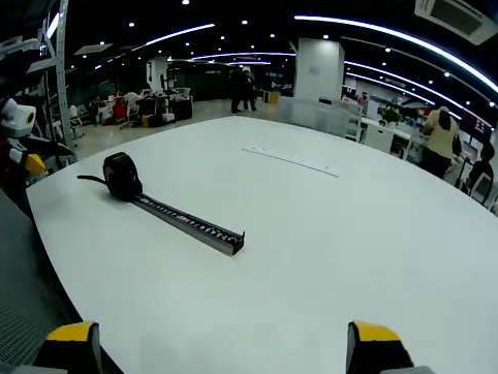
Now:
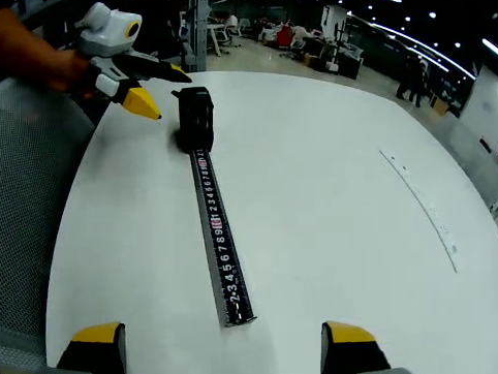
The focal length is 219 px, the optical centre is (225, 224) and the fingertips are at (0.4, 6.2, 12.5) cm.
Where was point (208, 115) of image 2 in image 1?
[133, 170]
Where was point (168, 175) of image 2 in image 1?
[125, 218]
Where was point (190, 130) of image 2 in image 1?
[122, 186]
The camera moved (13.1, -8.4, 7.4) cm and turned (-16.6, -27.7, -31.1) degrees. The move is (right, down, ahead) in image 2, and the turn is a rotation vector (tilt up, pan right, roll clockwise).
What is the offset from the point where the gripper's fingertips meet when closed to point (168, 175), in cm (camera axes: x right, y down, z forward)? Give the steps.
Match in image 1: (125, 218)
Lens distortion: small
Without the rotation = (125, 218) rotated by (16.6, 27.7, 31.1) degrees = (264, 134)
Shift in x = 264 − 168 = 96 px
Pixels from centre = 264 − 225 = 39 px
Depth = (focal length × move right − pixels from centre × move ahead) ÷ shift = (219 × 13.1 − 39 × 7.4) ÷ 96 = (2868.9 − 288.6) ÷ 96 = 2580.3 ÷ 96 = 26.9 cm
Right of the camera ≈ -7.2 cm
Down from the camera ≈ -6.3 cm
Offset = (right, down, depth) − fingertips = (-7.2, -6.3, 26.9) − (0.4, 6.2, 12.5) = (-7.6, -12.5, 14.4) cm
Would the fingertips close on that exact spot? no
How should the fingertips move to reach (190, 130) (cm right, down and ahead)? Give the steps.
Match in image 1: (122, 186)
Lens distortion: significant, but it mostly cancels in the depth
Without the rotation = (122, 186) rotated by (16.6, 27.7, 31.1) degrees = (278, 100)
Shift in x = 278 − 190 = 88 px
Pixels from centre = 278 − 225 = 53 px
Depth = (focal length × move right − pixels from centre × move ahead) ÷ shift = (219 × 13.1 − 53 × 7.4) ÷ 88 = (2868.9 − 392.2) ÷ 88 = 2476.7 ÷ 88 = 28.1 cm
Right of the camera ≈ -4.8 cm
Down from the camera ≈ -13.0 cm
Offset = (right, down, depth) − fingertips = (-4.8, -13.0, 28.1) − (0.4, 6.2, 12.5) = (-5.2, -19.2, 15.6) cm
Would the fingertips close on that exact spot? no
